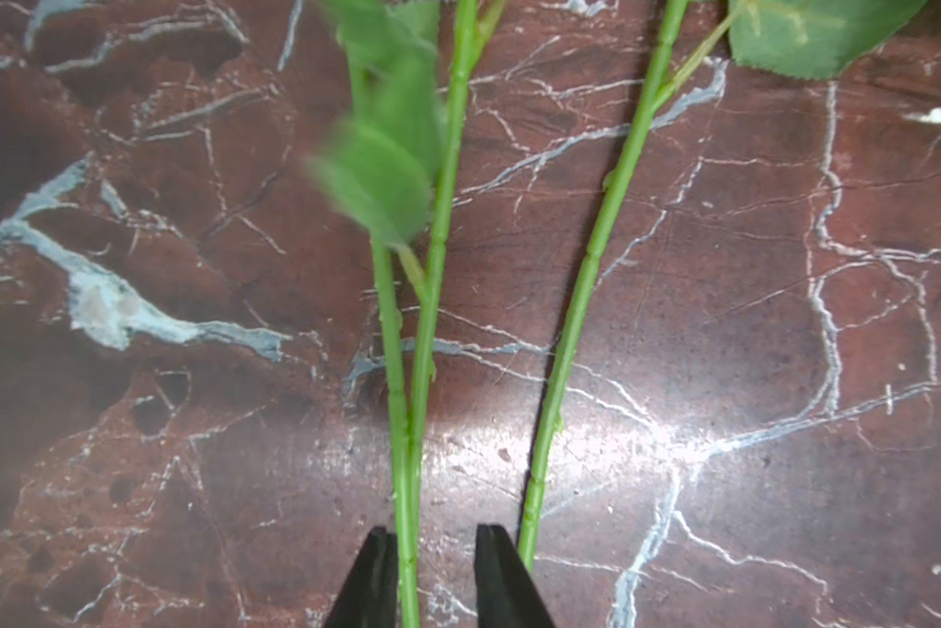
Operator: Determine the left-right offset of the leafy green stem at pixel (652, 99) from the fingertips.
Robot: The lateral offset of the leafy green stem at pixel (652, 99) from the gripper fingertips is 6.0 centimeters right.
Operator: How much farther forward along the gripper's axis is the leafy green stem at pixel (652, 99) than the fingertips?
Robot: The forward offset of the leafy green stem at pixel (652, 99) from the gripper's fingertips along the approach axis is 7.1 centimeters.
